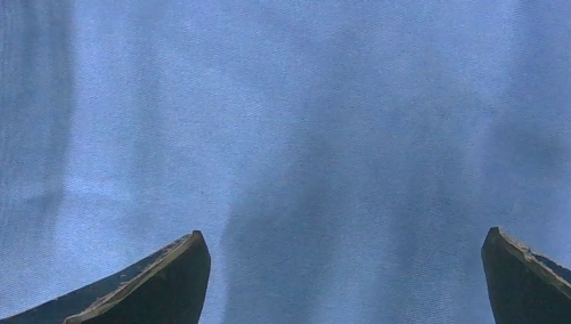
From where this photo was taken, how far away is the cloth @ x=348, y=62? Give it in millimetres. Approximately 167 millimetres.
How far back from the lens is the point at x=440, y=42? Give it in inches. Approximately 6.5 inches.
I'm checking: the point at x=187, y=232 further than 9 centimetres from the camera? Yes.
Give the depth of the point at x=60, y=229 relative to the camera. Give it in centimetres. Approximately 17.7 centimetres.
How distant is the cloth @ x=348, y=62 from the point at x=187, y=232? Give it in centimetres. Approximately 7.9 centimetres.
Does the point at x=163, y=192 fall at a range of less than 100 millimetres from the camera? No.
